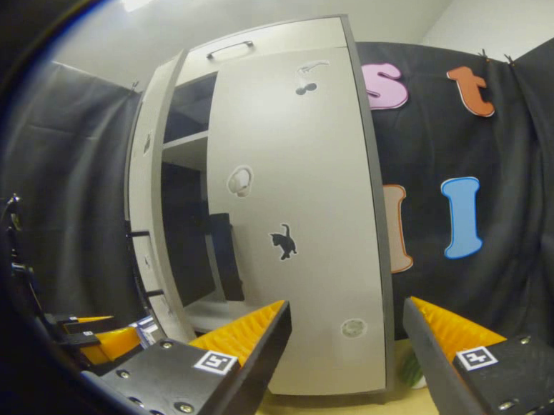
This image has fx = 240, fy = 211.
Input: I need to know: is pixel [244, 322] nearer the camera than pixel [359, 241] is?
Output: Yes.
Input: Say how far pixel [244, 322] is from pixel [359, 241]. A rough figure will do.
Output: 0.24 metres.
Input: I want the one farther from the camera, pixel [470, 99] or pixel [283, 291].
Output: Pixel [470, 99].
